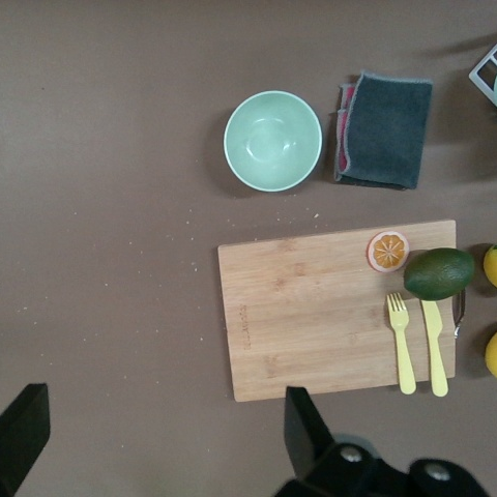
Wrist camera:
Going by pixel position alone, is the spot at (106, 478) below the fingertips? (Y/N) Y.
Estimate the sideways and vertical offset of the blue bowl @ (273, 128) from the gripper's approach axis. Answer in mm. The alignment correction needed for the blue bowl @ (273, 128) in gripper coordinates is 115 millimeters to the right and 176 millimeters up.
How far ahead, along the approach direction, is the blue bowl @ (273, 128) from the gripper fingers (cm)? 38.1 centimeters from the fingertips.
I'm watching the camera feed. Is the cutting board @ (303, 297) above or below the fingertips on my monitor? The cutting board @ (303, 297) appears above the fingertips in the photo.
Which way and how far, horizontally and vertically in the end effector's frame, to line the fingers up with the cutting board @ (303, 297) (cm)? Go 16.6 centimeters to the right and 5.4 centimeters down.
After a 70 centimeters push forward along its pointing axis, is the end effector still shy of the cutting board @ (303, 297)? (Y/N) N
